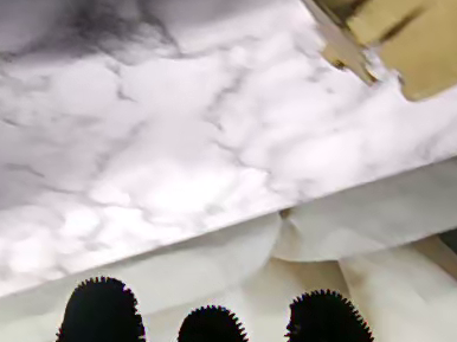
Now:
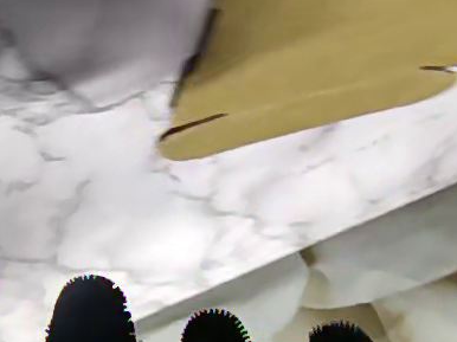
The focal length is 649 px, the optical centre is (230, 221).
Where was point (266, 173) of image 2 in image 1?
[297, 132]
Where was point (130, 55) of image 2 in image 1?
[235, 7]
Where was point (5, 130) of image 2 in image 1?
[96, 67]
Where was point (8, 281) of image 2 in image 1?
[38, 208]
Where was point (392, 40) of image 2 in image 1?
[452, 23]
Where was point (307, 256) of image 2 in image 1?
[280, 208]
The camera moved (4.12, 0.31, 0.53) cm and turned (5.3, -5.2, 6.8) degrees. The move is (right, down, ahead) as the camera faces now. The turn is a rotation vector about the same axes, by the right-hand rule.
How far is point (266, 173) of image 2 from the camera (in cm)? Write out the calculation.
Match in image 1: (297, 132)
Lens distortion: small
With the camera's turn undone = (297, 132) rotated by (-5.3, 5.2, -6.8) degrees = (349, 181)
Parallax in x = 349 - 266 = 83 px
Pixels from centre = 349 - 230 = 119 px
Depth = (focal length × move right - pixels from centre × move ahead) / parallax = (649 × 4.12 - 119 × 0.53) / 83 = (2673.88 - 63.07) / 83 = 2610.81 / 83 = 31.5 cm
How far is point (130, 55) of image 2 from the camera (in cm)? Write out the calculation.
Match in image 1: (235, 7)
Lens distortion: small
With the camera's turn undone = (235, 7) rotated by (-5.3, 5.2, -6.8) degrees = (272, 69)
Parallax in x = 272 - 130 = 142 px
Pixels from centre = 272 - 230 = 42 px
Depth = (focal length × move right - pixels from centre × move ahead) / parallax = (649 × 4.12 - 42 × 0.53) / 142 = (2673.88 - 22.26) / 142 = 2651.62 / 142 = 18.7 cm
